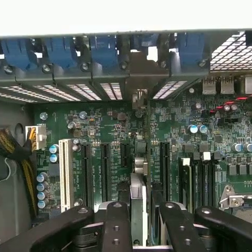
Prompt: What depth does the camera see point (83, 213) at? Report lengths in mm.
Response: Around 98mm.

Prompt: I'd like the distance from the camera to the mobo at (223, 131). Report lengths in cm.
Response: Roughly 21.5cm from the viewpoint.

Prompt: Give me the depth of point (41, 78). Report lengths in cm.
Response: Looks like 10.9cm.

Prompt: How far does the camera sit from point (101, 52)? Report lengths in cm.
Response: Depth: 9.6cm.

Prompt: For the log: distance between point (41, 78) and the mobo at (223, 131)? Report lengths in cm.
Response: It's about 18.4cm.

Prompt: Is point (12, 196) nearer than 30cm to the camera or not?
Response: Yes.

